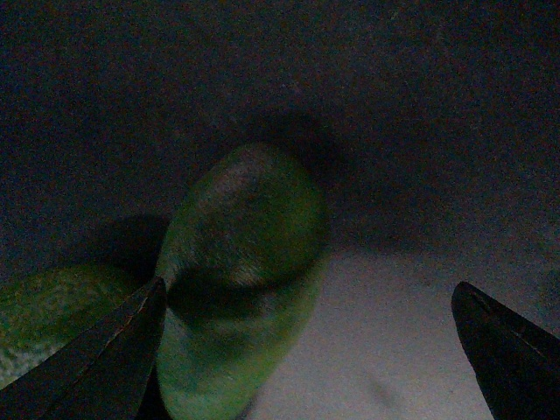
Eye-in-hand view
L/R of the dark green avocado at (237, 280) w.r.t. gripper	left
